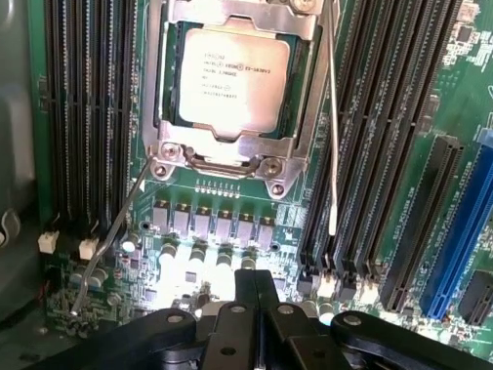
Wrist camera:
To shift the view from the cpu toward the retention levers, should the camera pan left or right?
right
If the image were rotated 90 degrees counterclockwise, would the retention levers be above or below the cpu?
above
